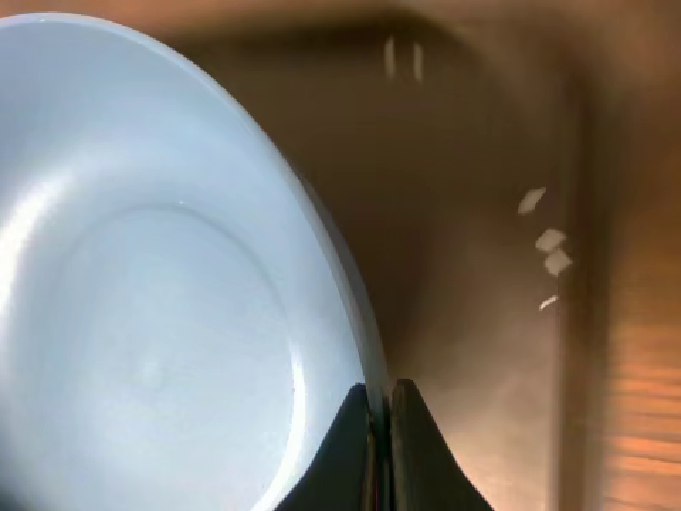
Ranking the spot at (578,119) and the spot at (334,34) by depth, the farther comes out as the spot at (334,34).
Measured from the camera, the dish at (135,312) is 16.8 cm away.
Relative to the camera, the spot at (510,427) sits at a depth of 16.3 cm.
